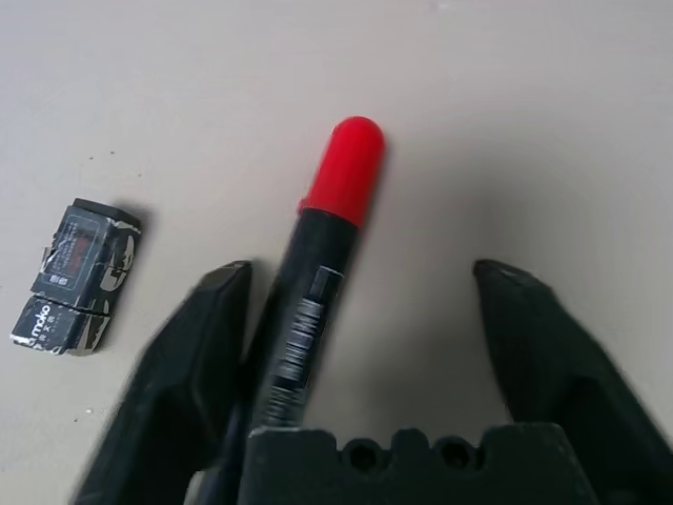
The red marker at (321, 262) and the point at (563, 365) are 0.062 meters apart.
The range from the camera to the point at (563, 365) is 0.079 meters.
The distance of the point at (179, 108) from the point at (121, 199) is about 0.038 meters.
